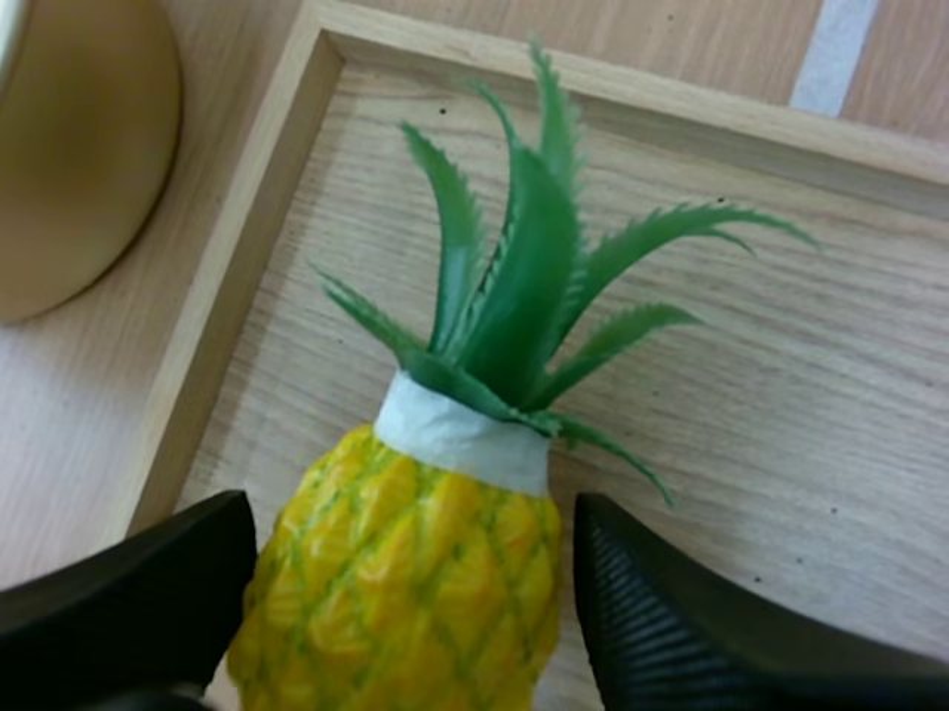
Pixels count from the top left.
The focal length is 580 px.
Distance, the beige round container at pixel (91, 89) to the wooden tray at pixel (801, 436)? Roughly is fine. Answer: 19 centimeters
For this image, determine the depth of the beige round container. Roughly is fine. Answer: 14 centimeters
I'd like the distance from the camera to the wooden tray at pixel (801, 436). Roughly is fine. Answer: 13 centimeters
